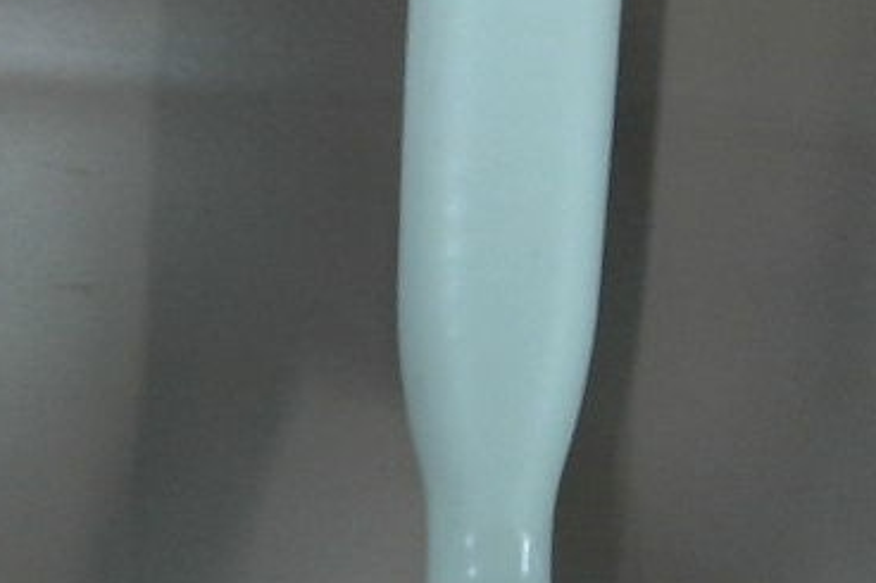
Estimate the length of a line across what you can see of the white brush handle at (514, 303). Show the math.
Real span ≈ 3.7 cm
Edge pixels: (400, 297), (593, 308)
Span in the image = √((593 - 400)² + (308 - 297)²) = 193 px
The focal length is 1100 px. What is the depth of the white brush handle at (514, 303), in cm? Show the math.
Depth = focal length · real span / span in the image = 1100 · 3.7 / 193 = 21.1 cm
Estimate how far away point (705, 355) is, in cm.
26.3
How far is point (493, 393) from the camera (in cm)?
20.9
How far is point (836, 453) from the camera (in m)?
0.264
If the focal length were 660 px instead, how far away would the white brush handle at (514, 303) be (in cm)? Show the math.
Depth = focal length · real span / span in the image = 660 · 3.7 / 193 = 12.7 cm
